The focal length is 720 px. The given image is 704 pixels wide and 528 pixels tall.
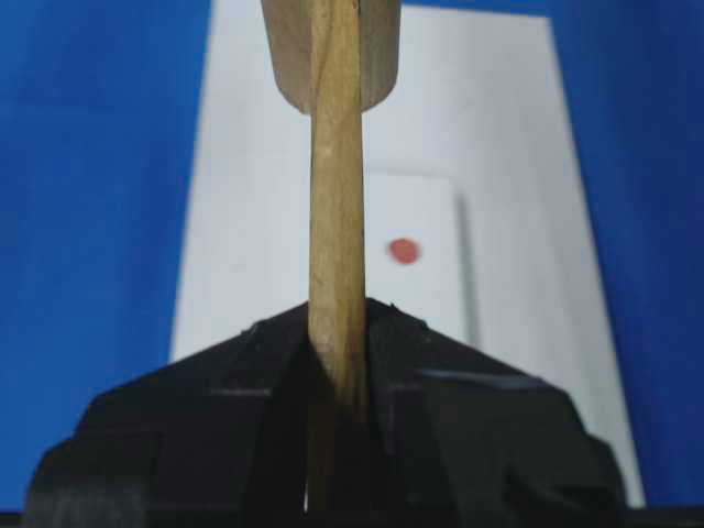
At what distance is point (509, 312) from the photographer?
0.373m

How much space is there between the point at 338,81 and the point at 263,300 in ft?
0.771

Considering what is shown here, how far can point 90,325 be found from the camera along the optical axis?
34.4 cm

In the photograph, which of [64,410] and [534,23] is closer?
[64,410]

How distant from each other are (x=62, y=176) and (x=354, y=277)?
29.3cm

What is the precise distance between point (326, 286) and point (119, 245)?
0.265 m

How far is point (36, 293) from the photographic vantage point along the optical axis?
34.8 centimetres

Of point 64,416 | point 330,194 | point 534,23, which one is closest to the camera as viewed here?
point 330,194

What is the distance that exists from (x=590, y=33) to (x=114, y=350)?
34.1 centimetres

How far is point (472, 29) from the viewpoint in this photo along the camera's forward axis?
18.36 inches

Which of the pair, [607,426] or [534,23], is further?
[534,23]

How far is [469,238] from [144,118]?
190mm

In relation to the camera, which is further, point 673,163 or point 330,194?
point 673,163

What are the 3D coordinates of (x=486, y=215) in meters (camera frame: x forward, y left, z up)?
(0.400, -0.078, 0.033)

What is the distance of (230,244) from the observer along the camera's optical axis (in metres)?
0.374

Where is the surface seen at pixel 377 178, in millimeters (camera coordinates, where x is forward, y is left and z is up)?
(386, -16, 52)

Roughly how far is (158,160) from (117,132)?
2.7cm

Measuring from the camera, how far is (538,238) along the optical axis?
39.5 centimetres

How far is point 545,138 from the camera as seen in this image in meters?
0.428

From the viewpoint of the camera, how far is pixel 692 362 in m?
0.366

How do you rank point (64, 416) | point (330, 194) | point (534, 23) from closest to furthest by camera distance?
point (330, 194) → point (64, 416) → point (534, 23)

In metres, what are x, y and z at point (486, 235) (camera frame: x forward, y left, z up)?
(0.394, -0.077, 0.021)

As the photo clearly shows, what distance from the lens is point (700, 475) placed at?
0.341m
